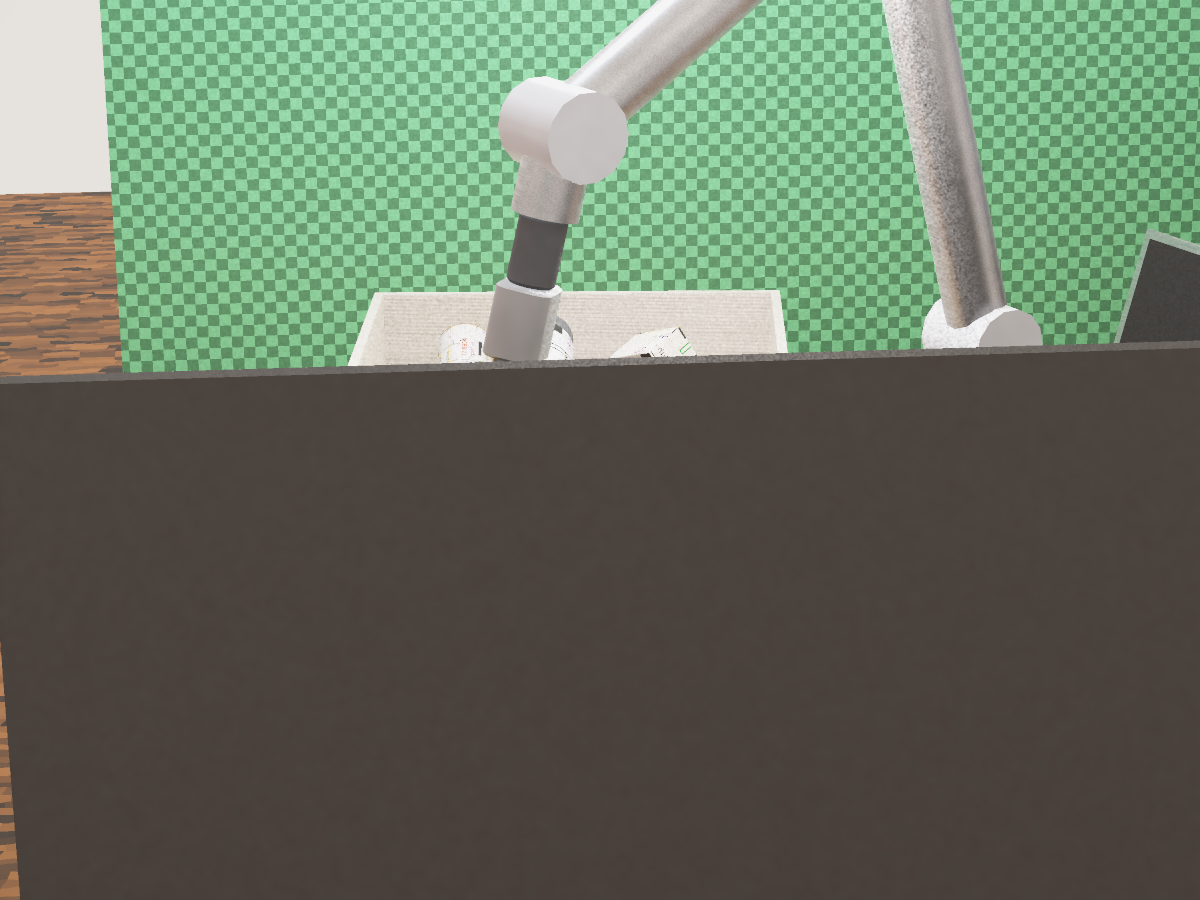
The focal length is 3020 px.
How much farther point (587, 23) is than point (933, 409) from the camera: 0.94 metres.
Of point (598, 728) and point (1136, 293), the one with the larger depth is point (1136, 293).
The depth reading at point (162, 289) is 3.26 metres.
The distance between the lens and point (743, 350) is 2.99 metres.
